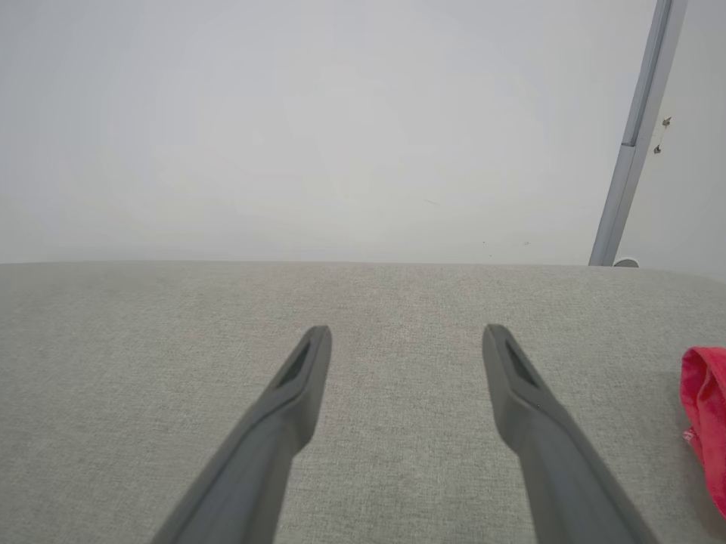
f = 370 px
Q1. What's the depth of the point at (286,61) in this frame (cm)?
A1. 47.9cm

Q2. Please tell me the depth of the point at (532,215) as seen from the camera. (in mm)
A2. 546mm

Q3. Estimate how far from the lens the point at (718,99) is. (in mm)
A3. 429mm

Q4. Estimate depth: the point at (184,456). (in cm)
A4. 23.4cm

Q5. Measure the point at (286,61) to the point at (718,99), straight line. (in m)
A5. 0.560m

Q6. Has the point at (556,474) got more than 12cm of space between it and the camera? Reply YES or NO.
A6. NO

